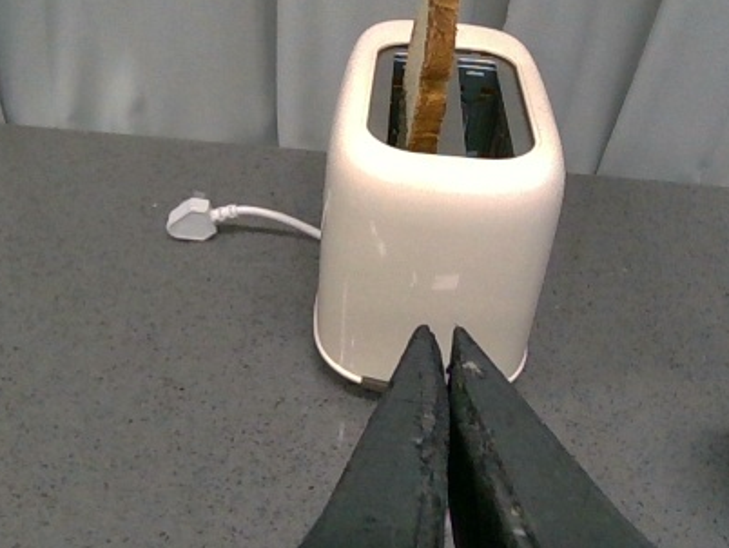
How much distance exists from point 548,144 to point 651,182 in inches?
13.62

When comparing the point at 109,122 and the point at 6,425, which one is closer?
the point at 6,425

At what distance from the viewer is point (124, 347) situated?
1.557 ft

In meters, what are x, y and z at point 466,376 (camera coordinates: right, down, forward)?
(0.012, 0.012, 0.087)

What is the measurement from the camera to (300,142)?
0.688m

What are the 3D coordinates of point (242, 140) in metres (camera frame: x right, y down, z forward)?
(-0.120, -0.131, 0.704)

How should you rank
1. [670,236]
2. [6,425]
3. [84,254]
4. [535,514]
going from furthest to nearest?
[670,236] > [84,254] > [6,425] > [535,514]

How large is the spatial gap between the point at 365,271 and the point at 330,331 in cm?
5.9

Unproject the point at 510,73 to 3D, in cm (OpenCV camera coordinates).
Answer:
(9.4, -12.9, 45.8)

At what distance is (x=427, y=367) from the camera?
0.089 metres

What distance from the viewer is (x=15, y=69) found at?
2.222 feet

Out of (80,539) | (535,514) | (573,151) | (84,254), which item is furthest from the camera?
(573,151)

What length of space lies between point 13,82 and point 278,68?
0.265m

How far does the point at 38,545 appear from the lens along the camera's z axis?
36.7 centimetres

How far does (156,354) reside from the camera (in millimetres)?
472

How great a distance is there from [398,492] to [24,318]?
0.483 metres

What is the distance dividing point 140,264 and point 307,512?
24.4 centimetres

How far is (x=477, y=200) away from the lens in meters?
0.357

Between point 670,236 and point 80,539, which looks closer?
point 80,539

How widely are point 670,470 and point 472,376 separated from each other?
15.37 inches

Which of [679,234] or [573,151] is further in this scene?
[573,151]

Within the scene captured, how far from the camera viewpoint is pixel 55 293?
51.3cm

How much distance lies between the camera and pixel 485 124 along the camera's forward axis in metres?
0.480
